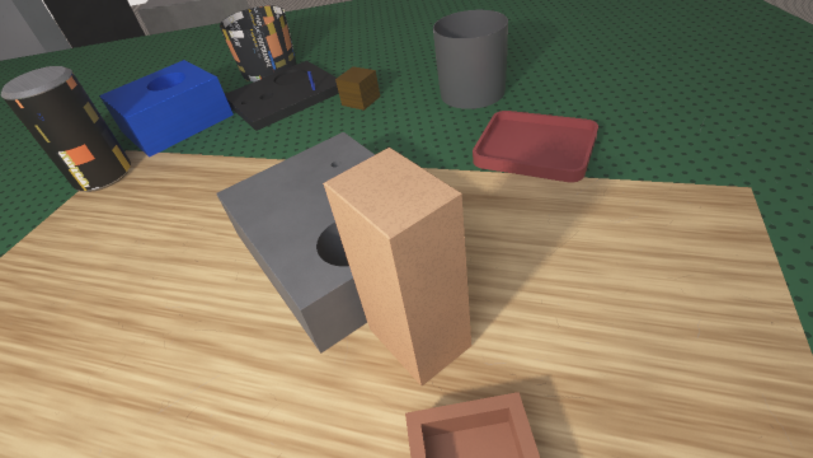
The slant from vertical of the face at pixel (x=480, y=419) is 1°.
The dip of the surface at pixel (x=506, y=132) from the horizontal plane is 0°.
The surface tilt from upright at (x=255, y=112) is 89°.
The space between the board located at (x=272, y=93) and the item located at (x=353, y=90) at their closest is 2.0 cm.
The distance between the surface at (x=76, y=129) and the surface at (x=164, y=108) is 9.9 cm.
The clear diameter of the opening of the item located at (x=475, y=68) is 8.1 cm.
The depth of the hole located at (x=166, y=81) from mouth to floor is 1.4 cm.
